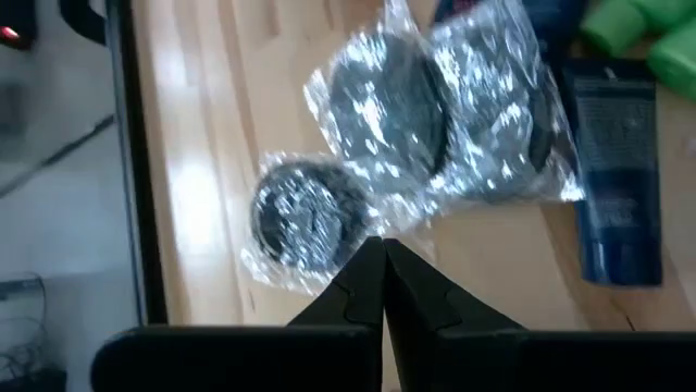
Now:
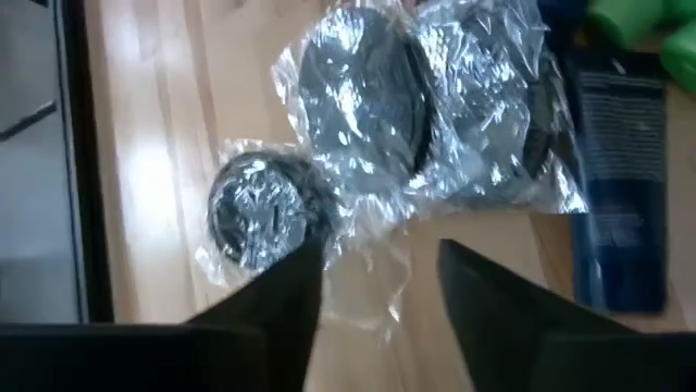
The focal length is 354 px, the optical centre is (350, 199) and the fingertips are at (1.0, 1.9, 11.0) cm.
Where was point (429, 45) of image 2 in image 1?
[442, 62]
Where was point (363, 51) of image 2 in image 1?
[386, 70]
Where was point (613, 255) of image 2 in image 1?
[613, 235]
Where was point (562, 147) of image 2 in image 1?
[561, 145]
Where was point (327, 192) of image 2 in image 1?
[358, 194]
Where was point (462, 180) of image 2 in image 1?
[477, 177]
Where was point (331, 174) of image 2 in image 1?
[361, 179]
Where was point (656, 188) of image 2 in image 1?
[648, 176]
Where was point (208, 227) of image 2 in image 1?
[251, 230]
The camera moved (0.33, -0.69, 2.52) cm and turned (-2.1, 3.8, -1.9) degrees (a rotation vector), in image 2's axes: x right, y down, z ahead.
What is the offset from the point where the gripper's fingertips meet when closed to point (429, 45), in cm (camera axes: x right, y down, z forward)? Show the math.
In image 1: (442, 62)
Lens distortion: small
With the camera's turn undone = (442, 62) rotated by (2.1, -3.8, 1.9) degrees = (423, 52)
Shift in y = 52 - 45 = 7 px, too small to triangulate
Estimated depth ≈ 15.6 cm
Right of the camera = (x - centre x) * depth / focal length = (429 - 350) * 15.6 / 354 = 3.5 cm
Down from the camera = (y - centre y) * depth / focal length = (45 - 199) * 15.6 / 354 = -6.8 cm
From the fingertips = (right, down, depth) - fingertips = (3.5, -6.8, 15.6) - (1.0, 1.9, 11.0) = (2.5, -8.7, 4.6) cm
Would the fingertips close on that exact spot? no
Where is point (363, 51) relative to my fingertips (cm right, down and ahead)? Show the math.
In image 1: (386, 70)
Lens distortion: small
With the camera's turn undone = (386, 70) rotated by (2.1, -3.8, 1.9) degrees = (367, 57)
Shift in y = 57 - 51 = 6 px, too small to triangulate
Estimated depth ≈ 17.2 cm
Right of the camera = (x - centre x) * depth / focal length = (363 - 350) * 17.2 / 354 = 0.6 cm
Down from the camera = (y - centre y) * depth / focal length = (51 - 199) * 17.2 / 354 = -7.2 cm
From the fingertips = (right, down, depth) - fingertips = (0.6, -7.2, 17.2) - (1.0, 1.9, 11.0) = (-0.4, -9.1, 6.2) cm
Would the fingertips close on that exact spot? no
